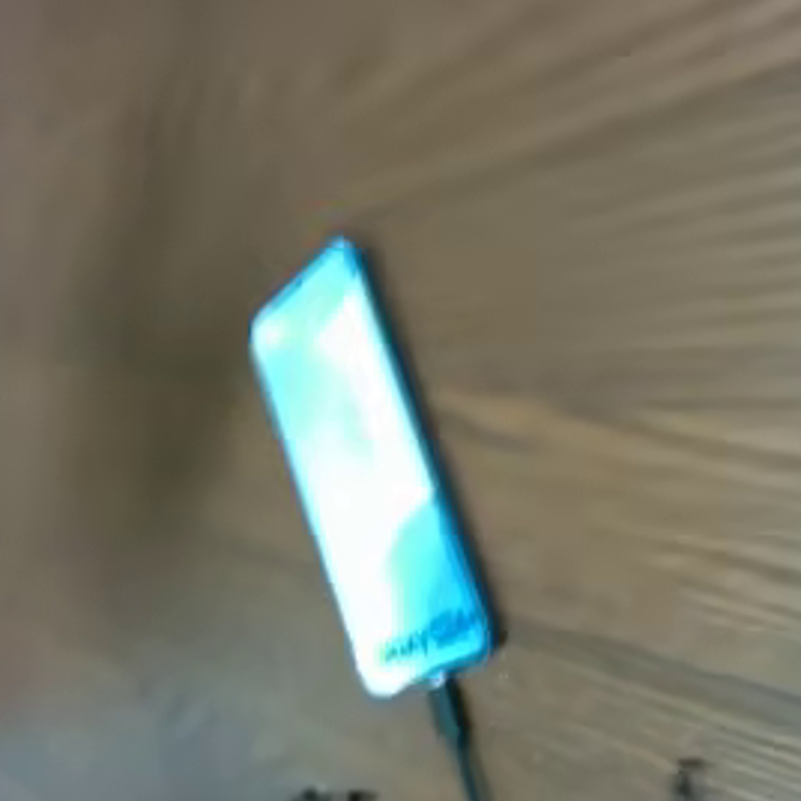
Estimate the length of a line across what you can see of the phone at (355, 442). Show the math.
True span ≈ 15.7 cm
Edges: (299, 275), (435, 677)
Span in the image = √((435 − 299)² + (677 − 275)²) = 424 px
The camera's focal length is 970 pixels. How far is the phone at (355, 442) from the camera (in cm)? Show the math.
Depth = focal length × true span ÷ span in the image = 970 × 15.7 ÷ 424 = 35.9 cm
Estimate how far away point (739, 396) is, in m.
0.26
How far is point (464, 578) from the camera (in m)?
0.33
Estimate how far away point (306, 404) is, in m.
0.37
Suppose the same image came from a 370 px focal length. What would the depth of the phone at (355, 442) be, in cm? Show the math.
Depth = focal length × true span ÷ span in the image = 370 × 15.7 ÷ 424 = 13.7 cm
